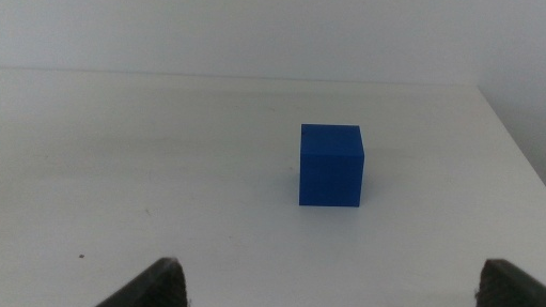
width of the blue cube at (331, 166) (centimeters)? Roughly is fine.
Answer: Roughly 5 cm
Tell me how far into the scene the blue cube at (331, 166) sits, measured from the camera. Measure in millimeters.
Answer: Roughly 380 mm
